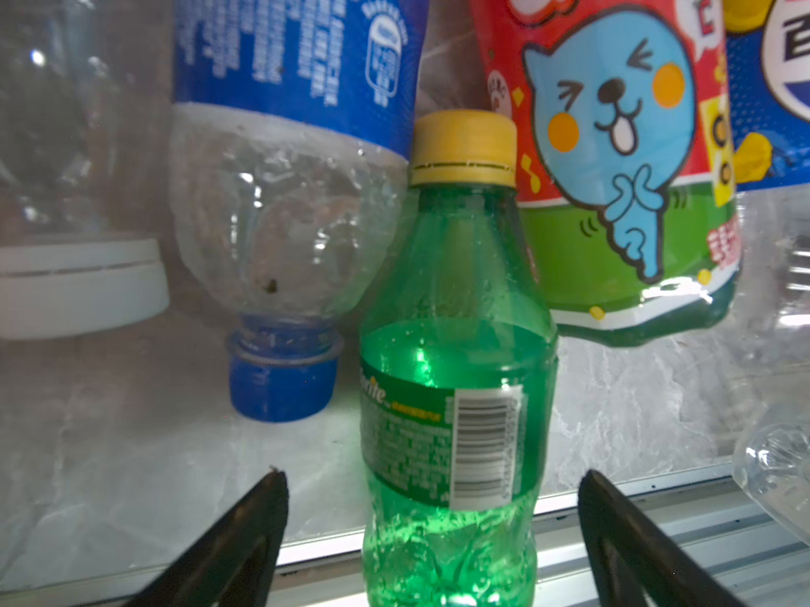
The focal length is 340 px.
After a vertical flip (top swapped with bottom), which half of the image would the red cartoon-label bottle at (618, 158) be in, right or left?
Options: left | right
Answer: right
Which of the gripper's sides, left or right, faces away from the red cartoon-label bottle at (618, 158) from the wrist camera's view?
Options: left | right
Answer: left
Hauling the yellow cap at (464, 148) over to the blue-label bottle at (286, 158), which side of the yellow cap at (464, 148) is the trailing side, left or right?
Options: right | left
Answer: right
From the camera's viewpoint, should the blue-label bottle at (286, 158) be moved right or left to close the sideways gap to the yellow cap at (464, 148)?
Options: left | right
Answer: right
